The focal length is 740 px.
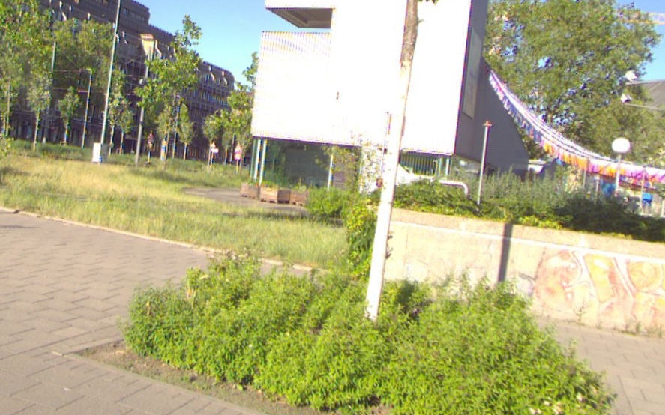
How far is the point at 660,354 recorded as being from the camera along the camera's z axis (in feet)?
25.2

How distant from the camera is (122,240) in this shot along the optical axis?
32.5 ft

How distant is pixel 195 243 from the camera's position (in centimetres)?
1034

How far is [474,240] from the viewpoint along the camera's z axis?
355 inches

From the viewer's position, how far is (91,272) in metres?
7.33

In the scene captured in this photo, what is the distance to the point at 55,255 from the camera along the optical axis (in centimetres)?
785

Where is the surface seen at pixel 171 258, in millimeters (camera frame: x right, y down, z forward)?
(-1962, 608, 8842)

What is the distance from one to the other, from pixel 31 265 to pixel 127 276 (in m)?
0.99

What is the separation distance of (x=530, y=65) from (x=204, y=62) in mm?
44614

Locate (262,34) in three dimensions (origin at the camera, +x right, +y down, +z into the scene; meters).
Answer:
(-3.39, -8.08, 35.52)

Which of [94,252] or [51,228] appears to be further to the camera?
[51,228]

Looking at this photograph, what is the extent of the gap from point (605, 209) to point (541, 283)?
5744mm

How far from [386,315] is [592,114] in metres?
69.9

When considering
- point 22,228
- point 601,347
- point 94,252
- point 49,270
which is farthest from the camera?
point 22,228

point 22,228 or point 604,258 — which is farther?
point 22,228

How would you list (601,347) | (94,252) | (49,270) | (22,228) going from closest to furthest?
(49,270) < (601,347) < (94,252) < (22,228)

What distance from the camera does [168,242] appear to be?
33.7 feet

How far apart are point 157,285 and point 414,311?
2.56 meters

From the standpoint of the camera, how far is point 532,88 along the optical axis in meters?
70.7

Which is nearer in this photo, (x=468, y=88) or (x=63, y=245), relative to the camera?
(x=63, y=245)

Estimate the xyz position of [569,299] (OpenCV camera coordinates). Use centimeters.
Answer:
(246, 93, 871)

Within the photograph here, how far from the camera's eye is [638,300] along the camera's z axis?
8.53 m

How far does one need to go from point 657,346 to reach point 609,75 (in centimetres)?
6495
